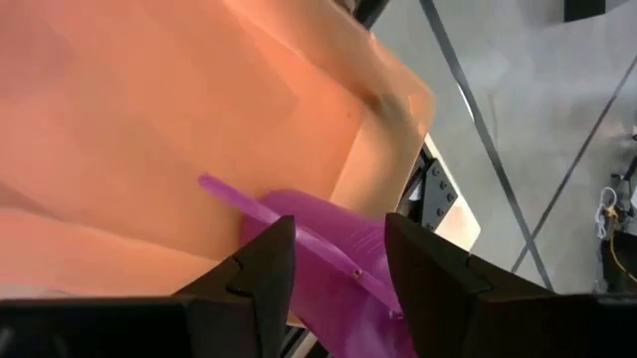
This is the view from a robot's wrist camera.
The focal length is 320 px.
Q1. If I drew a straight line from pixel <104, 218> to pixel <533, 130>, how long would it be (m)?
A1. 2.616

Q2. Which is at a greater distance from the camera, pixel <533, 130> or pixel <389, 246>?
A2. pixel <533, 130>

Q3. Does pixel <104, 218> or pixel <611, 255> sit farther from the camera?
A3. pixel <611, 255>

Q4. Estimate how far from the lens pixel <64, 188> is. [m]
A4. 0.185

